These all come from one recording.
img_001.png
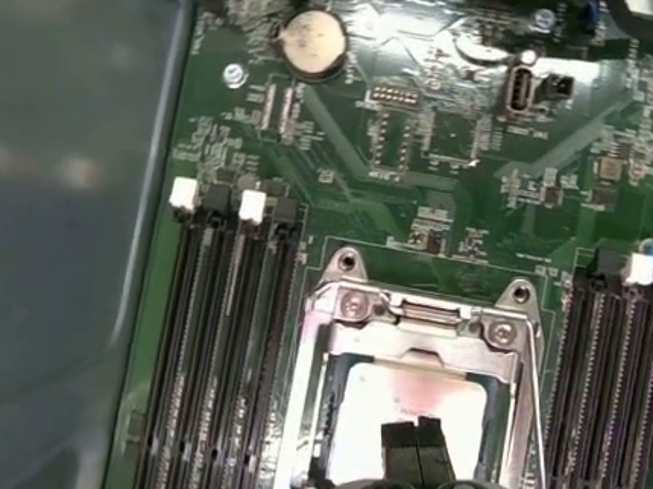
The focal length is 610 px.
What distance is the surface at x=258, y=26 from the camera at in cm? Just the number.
19.2
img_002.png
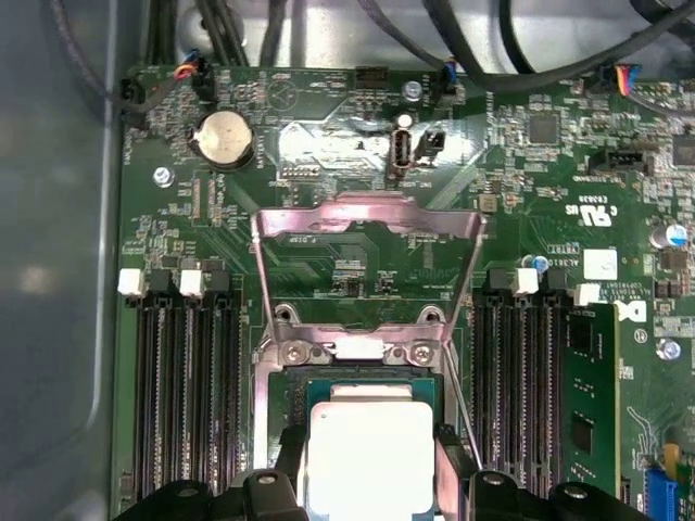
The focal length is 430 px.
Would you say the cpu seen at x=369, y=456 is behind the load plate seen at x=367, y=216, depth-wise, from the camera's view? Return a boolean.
true
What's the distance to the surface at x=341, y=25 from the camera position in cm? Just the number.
18.2
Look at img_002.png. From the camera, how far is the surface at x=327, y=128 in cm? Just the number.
16.6
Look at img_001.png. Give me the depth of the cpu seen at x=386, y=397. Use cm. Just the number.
18.4
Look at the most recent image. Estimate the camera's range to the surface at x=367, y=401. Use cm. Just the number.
14.8
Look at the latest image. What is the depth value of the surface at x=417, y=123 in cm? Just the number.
16.7
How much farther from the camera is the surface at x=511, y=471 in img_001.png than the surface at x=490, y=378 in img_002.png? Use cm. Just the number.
2.7
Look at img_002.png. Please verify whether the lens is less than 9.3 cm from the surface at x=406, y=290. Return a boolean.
false
